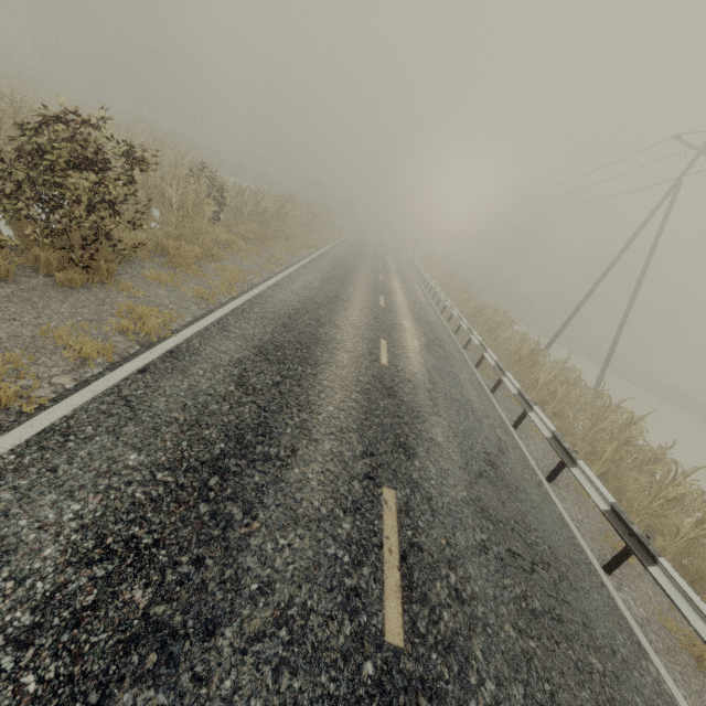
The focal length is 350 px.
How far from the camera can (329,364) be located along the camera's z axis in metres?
6.97

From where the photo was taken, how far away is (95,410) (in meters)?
3.67

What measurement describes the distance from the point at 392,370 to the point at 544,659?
5.52 m

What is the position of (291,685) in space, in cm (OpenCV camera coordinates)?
(-41, 222, 235)

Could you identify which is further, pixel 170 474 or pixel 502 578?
pixel 502 578

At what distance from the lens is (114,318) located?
18.2 ft

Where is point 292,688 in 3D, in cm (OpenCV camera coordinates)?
(-40, 222, 234)

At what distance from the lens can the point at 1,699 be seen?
181 centimetres

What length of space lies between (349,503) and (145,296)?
5411 mm

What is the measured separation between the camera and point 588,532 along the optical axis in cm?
639

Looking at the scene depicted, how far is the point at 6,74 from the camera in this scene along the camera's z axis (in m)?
22.7

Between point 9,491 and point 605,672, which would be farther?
point 605,672

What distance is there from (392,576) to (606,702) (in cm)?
233

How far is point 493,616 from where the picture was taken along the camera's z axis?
11.7 ft

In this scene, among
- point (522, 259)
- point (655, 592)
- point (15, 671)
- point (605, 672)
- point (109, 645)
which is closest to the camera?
point (15, 671)

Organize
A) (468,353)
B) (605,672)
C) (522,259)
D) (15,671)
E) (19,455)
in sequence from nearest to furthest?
(15,671), (19,455), (605,672), (468,353), (522,259)

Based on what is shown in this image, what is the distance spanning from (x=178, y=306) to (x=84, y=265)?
1602 millimetres

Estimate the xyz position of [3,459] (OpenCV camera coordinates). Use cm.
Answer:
(-284, 87, 288)

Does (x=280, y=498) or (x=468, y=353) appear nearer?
(x=280, y=498)

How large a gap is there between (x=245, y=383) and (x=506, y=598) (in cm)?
418

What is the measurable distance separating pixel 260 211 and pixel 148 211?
7.79 metres
